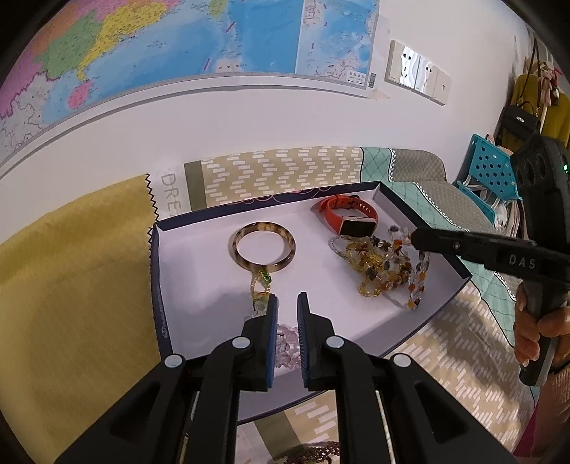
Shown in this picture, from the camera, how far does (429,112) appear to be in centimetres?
35.9

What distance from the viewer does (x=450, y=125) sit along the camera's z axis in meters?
0.421

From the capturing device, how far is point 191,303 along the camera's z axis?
168mm

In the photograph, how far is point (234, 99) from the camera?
0.732 feet

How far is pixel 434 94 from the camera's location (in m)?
0.319

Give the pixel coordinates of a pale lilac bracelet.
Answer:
(286,339)

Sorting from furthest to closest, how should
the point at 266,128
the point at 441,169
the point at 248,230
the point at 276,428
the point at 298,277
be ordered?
the point at 441,169 → the point at 266,128 → the point at 248,230 → the point at 298,277 → the point at 276,428

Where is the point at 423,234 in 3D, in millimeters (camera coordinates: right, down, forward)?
(108, -10, 147)

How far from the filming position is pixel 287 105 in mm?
258

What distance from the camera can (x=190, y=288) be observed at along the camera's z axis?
0.177 metres

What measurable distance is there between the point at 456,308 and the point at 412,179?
1.177ft

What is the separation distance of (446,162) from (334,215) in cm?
61.2

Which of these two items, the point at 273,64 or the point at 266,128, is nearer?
the point at 273,64

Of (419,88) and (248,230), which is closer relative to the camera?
(248,230)

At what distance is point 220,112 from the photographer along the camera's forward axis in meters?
0.229

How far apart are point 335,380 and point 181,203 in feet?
0.883

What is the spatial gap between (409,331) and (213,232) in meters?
0.218

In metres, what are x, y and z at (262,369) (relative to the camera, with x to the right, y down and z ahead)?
(-0.008, 0.044, 0.070)
